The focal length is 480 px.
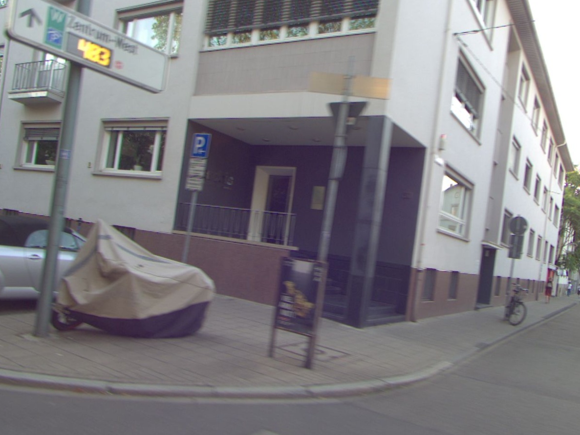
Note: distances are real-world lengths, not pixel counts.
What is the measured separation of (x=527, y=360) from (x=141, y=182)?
10.1 m

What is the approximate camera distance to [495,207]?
62.4 feet

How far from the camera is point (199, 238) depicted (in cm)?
1171

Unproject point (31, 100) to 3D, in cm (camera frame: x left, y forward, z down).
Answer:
(789, 1571, -343)

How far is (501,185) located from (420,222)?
943 cm

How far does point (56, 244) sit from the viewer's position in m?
5.89

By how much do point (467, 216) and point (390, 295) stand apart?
5455mm

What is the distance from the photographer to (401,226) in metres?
11.5

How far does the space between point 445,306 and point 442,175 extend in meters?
3.81

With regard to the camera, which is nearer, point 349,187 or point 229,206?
point 349,187

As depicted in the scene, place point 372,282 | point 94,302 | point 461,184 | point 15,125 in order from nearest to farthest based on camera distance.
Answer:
point 94,302 < point 372,282 < point 461,184 < point 15,125

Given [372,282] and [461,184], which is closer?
[372,282]

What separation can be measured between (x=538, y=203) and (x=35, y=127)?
84.7 ft

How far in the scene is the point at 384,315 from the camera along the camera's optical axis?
1068 cm

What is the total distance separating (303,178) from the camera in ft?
43.7

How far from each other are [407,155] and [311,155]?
2771 mm

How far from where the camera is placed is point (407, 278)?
11.3 meters

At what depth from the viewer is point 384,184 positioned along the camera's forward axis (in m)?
9.54

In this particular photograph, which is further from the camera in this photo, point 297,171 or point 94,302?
point 297,171

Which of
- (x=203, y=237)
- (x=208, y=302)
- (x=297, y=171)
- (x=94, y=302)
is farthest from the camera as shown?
(x=297, y=171)

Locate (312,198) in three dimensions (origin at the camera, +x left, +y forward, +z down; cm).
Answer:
(-63, 1311, -49)

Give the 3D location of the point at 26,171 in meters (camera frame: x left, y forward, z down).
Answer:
(8.34, 16.19, -1.37)

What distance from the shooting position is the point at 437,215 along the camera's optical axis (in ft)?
40.8
